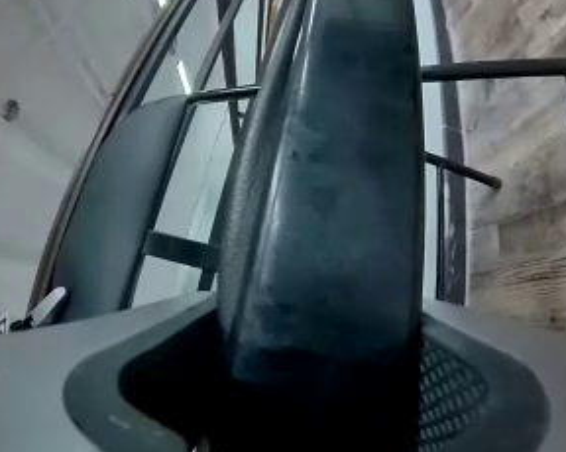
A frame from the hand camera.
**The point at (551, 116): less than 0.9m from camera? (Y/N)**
Y.

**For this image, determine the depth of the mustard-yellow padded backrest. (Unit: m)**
No mustard-yellow padded backrest in view, so I can't say.

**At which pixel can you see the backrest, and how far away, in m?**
(113, 193), 0.46m

